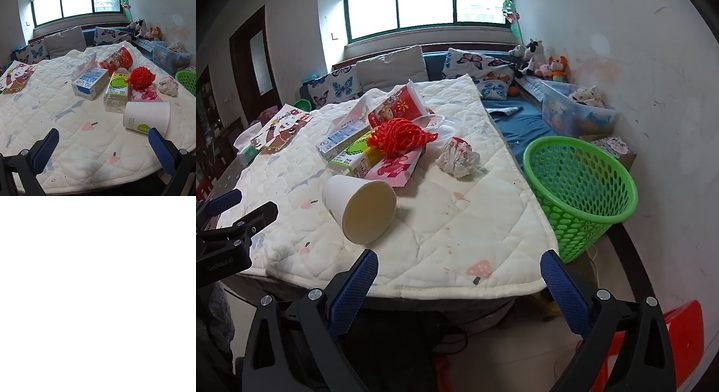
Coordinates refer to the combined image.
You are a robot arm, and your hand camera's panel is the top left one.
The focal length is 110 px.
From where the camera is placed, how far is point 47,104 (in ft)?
1.013

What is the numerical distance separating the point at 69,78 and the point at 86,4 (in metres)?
2.408

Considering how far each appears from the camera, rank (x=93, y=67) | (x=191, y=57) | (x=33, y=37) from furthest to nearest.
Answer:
(x=33, y=37) → (x=191, y=57) → (x=93, y=67)

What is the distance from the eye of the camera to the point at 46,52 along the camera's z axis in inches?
57.43

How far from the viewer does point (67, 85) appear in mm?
377

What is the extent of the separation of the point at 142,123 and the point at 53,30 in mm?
2430

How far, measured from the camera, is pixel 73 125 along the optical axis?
0.243 m

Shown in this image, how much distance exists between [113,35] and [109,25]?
18.83 inches

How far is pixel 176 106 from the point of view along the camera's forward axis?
9.62 inches

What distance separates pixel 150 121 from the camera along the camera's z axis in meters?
0.167

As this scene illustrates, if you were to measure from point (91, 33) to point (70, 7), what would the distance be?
1127mm

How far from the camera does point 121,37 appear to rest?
1.480 metres

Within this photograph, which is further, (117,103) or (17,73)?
(17,73)

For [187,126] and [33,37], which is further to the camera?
[33,37]

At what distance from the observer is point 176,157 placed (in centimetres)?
5.6

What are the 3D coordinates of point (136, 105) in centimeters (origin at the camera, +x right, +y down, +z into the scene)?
(7.1, 1.4, 19.4)

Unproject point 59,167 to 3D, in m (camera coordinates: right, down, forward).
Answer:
(-0.073, 0.128, 0.167)
